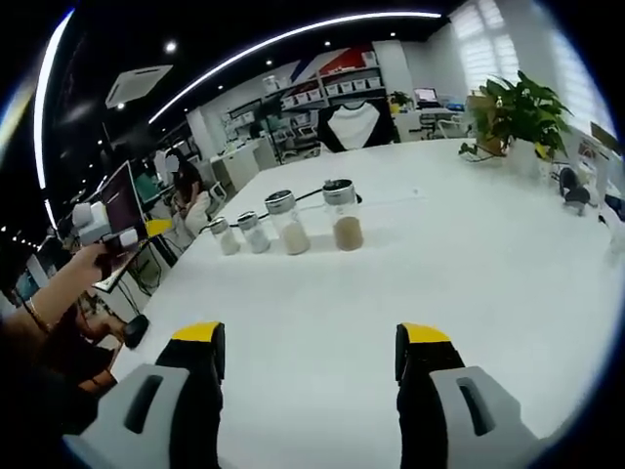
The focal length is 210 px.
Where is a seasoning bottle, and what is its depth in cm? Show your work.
Pixel: (280, 204)
Opposite edges: (275, 227), (299, 218)
Span in the image = sqrt((299 - 275)**2 + (227 - 218)**2) = 26 px
Actual span ~ 4.8 cm
Depth = focal length * actual span / span in the image = 210 * 4.8 / 26 = 38.8 cm
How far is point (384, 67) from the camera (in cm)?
323.6
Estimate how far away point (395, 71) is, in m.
3.21
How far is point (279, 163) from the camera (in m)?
4.15
